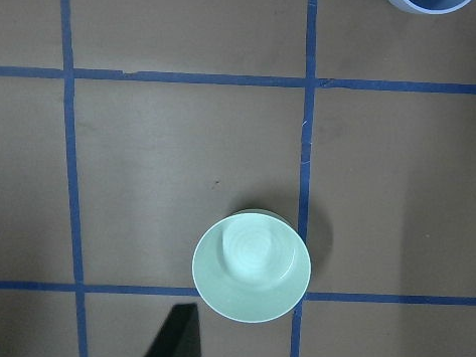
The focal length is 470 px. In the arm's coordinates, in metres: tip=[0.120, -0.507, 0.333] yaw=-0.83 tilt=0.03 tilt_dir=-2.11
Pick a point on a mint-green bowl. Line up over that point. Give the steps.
Mint-green bowl: pixel (252, 262)
Where the gripper would land: (313, 152)
Gap right in the picture ≈ -0.069 m
Gap up in the picture ≈ -0.125 m
Picture right, in the arm's axes = (cos(yaw), sin(yaw)) = (cos(-0.83), sin(-0.83)) = (0.675, -0.738)
Picture up, in the arm's axes = (-sin(yaw), cos(yaw)) = (0.738, 0.675)
Move = gap right × picture right + gap up × picture up = -0.069 × (0.675, -0.738) + (-0.125) × (0.738, 0.675) = (-0.139, -0.033) m
Target = tip + move = (0.120, -0.507) + (-0.139, -0.033) = (-0.019, -0.540) m
Distance to move = √((-0.139)² + (-0.033)²) = 0.143 m
Lined up to begin with (within 0.02 m)? 0.143 ≥ 0.02, so no
